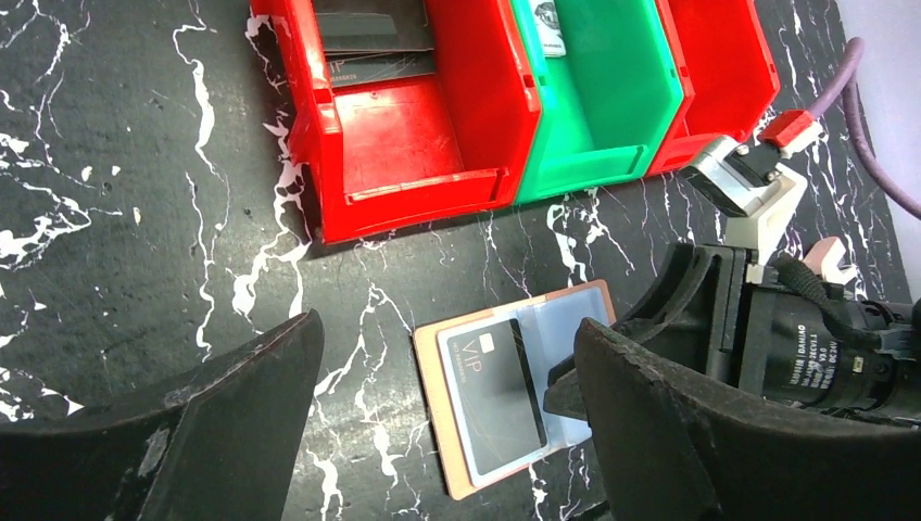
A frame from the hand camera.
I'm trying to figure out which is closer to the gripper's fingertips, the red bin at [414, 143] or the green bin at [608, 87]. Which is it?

red bin

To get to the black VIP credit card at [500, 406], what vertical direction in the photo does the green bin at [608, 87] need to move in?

down

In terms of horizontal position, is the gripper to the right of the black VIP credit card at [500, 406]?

Nope.

